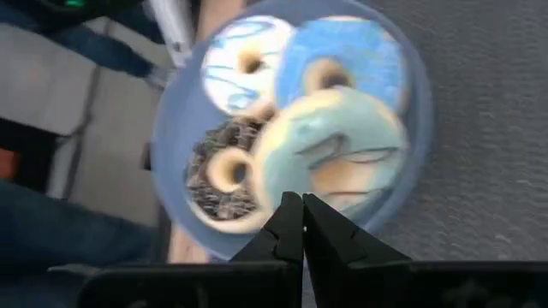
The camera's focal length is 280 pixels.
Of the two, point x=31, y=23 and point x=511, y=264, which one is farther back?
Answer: point x=31, y=23
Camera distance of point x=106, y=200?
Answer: 54.7 inches
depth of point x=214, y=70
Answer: 7.8 inches
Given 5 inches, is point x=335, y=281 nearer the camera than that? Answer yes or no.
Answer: yes
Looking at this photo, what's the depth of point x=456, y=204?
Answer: 6.3 inches
